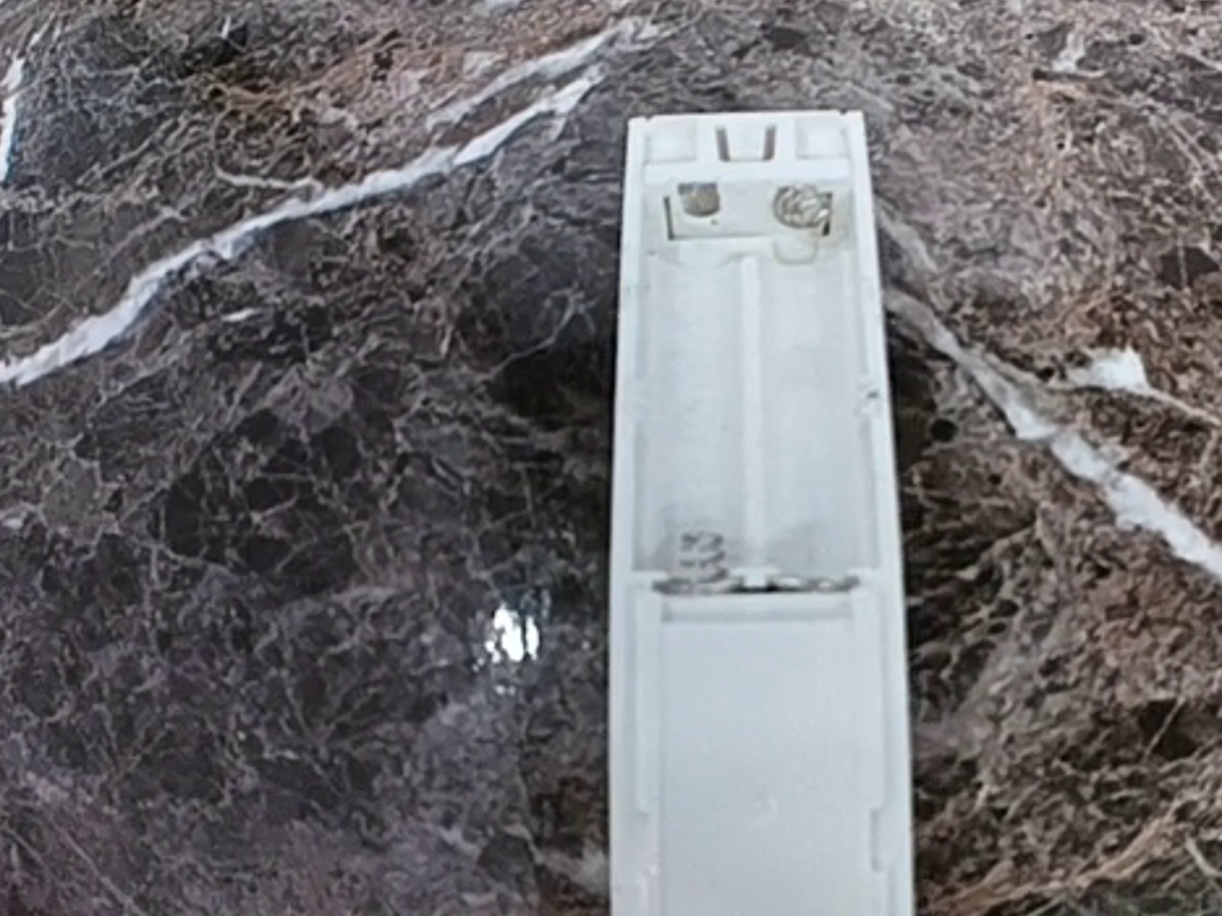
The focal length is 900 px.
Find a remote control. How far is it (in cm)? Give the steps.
Location: (762, 639)
Endpoints: (607, 612), (903, 609)
Apparent span = √((903 - 607)² + (612 - 609)²) = 296 px
Physical span ≈ 2.9 cm
Distance = focal length × physical span / apparent span = 900 × 2.9 / 296 = 8.8 cm
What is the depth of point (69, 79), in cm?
14.9
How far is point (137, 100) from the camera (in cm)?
14.4
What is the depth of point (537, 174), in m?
0.13
